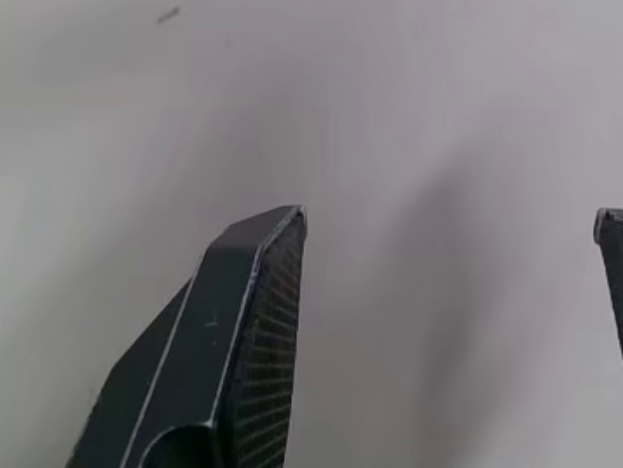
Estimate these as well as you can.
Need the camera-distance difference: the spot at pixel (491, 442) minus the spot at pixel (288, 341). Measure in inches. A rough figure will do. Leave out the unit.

2

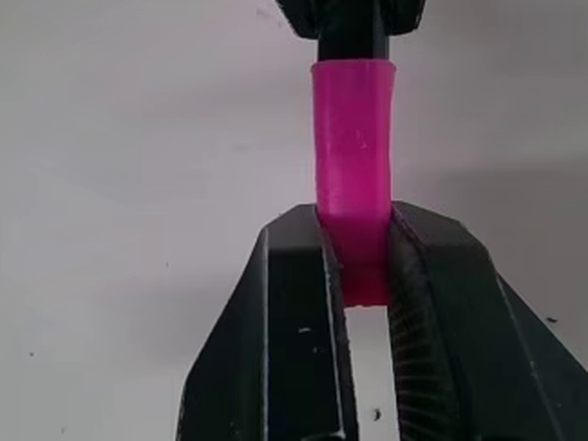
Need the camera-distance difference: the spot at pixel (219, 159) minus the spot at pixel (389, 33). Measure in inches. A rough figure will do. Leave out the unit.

2

